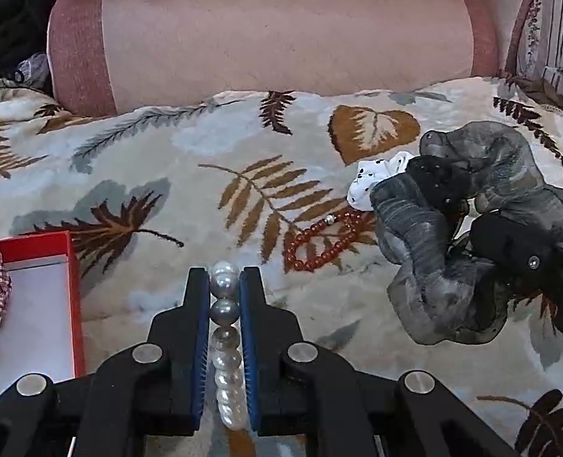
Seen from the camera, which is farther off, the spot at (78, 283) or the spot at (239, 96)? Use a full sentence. Of the spot at (78, 283) and the spot at (239, 96), the camera is farther from the spot at (239, 96).
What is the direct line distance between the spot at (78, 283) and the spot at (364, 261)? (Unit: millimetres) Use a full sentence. The spot at (78, 283) and the spot at (364, 261) are 206 mm apart.
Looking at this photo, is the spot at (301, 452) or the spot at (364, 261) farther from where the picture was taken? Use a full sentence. Of the spot at (301, 452) and the spot at (364, 261), the one with the larger depth is the spot at (364, 261).
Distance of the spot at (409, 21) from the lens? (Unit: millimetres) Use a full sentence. The spot at (409, 21) sits 524 mm from the camera.
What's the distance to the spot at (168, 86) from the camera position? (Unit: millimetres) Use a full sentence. Looking through the camera, the spot at (168, 86) is about 485 mm away.
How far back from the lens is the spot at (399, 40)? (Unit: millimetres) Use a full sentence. The range from the camera to the spot at (399, 40) is 534 mm.
